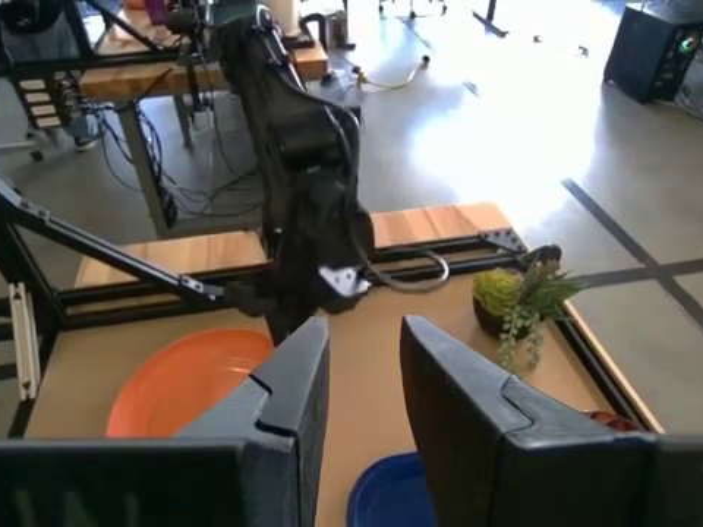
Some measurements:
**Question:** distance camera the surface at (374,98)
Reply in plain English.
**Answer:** The surface at (374,98) sits about 11.0 ft away.

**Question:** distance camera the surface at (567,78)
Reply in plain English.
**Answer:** The surface at (567,78) sits about 11.8 ft away.

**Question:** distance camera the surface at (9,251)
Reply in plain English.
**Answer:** The surface at (9,251) sits about 2.1 ft away.

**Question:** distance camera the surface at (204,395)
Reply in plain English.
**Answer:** The surface at (204,395) sits about 2.1 ft away.

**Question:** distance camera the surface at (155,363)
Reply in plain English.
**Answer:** The surface at (155,363) sits about 2.2 ft away.

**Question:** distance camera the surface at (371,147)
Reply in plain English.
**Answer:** The surface at (371,147) sits about 9.4 ft away.

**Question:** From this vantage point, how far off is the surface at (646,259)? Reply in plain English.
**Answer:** Roughly 7.1 ft from the viewpoint.

